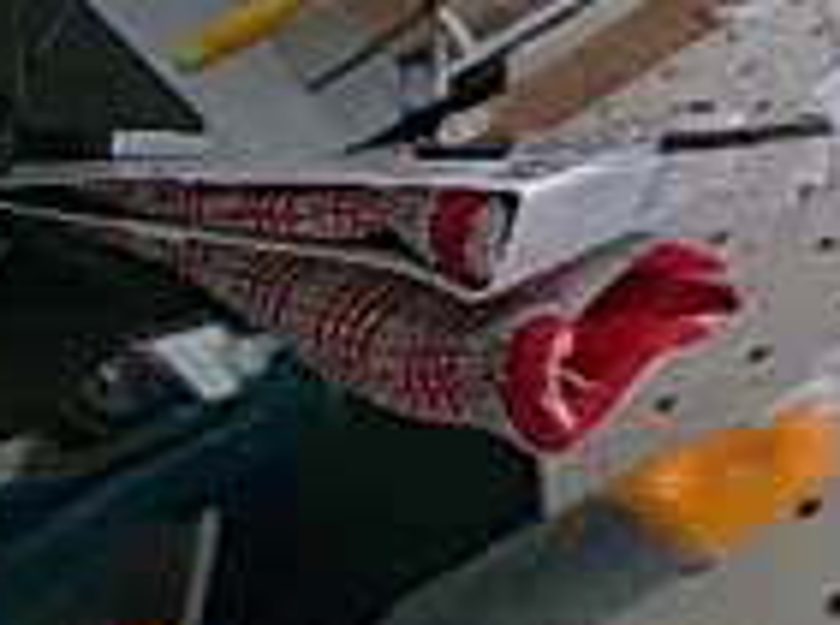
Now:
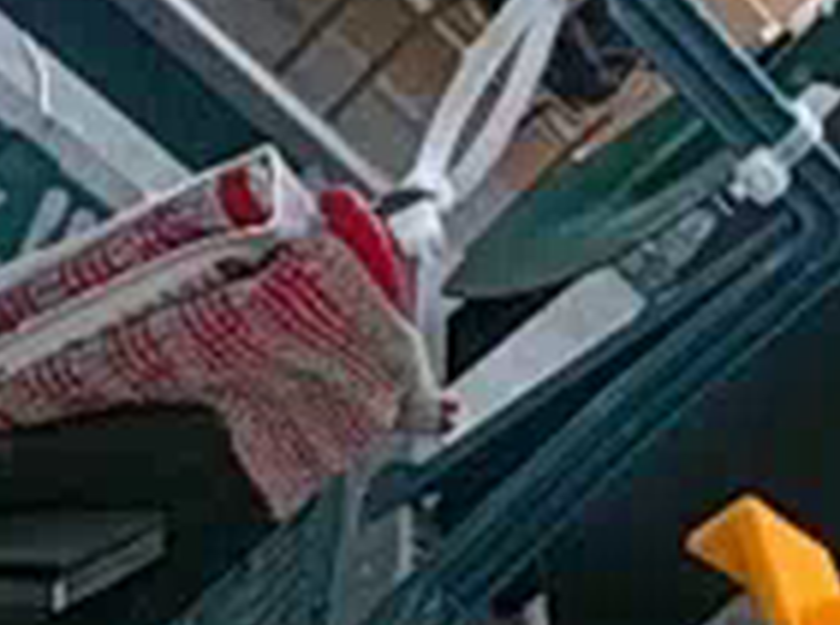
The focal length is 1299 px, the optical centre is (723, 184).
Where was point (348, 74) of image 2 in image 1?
out of view
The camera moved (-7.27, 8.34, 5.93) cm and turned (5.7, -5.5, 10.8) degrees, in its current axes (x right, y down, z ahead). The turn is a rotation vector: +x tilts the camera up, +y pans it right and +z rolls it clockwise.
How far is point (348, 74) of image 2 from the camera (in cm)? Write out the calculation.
Same point in image 1: out of view, so can't triangulate
Estimated depth: about 339.9 cm
